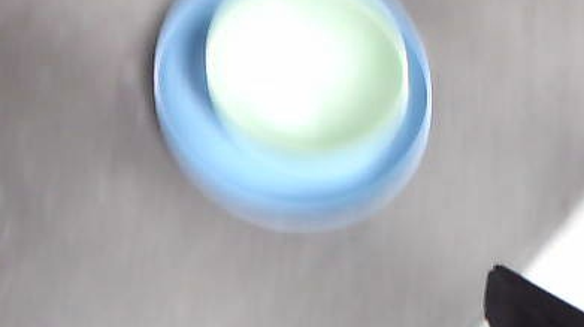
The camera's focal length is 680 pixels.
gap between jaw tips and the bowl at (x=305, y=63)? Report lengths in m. 0.394
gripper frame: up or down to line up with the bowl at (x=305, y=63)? down
